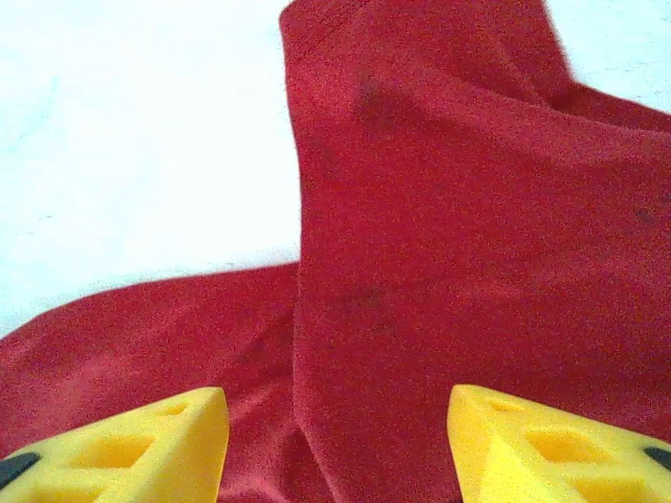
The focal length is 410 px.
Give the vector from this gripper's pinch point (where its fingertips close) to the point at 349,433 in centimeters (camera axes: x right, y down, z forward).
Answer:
(0.7, 4.3, 8.4)

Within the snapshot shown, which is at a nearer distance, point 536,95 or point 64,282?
point 536,95

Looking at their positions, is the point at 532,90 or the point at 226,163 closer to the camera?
the point at 532,90

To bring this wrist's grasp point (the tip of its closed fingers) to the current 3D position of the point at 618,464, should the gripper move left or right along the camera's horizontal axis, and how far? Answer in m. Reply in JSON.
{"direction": "right", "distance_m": 0.040}

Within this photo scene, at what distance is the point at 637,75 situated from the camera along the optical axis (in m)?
0.156

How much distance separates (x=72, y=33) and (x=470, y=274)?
25.2cm

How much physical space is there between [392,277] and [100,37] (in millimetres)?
208

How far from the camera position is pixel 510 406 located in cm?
7.9

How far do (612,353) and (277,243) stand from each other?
0.486 feet

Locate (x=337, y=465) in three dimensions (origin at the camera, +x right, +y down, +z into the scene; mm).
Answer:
(3, 91, 175)

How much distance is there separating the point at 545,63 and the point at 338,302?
13.1cm

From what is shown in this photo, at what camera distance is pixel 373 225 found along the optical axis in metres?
0.185

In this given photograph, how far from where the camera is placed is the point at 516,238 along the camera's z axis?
0.166 metres

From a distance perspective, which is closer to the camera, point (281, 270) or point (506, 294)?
point (506, 294)

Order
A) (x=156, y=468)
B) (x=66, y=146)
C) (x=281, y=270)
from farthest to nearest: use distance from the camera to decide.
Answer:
(x=66, y=146) > (x=281, y=270) > (x=156, y=468)

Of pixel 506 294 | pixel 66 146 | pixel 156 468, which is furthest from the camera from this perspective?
pixel 66 146

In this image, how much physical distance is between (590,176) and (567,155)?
1.2 cm

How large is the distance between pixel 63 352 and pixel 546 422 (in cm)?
25.6

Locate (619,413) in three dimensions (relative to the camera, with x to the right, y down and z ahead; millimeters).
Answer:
(108, 60, 153)

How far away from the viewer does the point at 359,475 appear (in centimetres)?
17.3

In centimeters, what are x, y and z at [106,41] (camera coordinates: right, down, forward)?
(-12.4, -11.7, 22.6)

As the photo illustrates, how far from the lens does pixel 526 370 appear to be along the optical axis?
6.40 inches

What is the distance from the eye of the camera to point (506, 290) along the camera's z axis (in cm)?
16.4

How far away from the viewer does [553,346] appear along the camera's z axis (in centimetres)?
16.1

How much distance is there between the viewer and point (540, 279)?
16.2 cm

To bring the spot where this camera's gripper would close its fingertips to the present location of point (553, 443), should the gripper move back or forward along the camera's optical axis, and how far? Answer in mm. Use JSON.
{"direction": "back", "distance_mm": 21}

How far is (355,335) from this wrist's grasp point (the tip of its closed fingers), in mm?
92
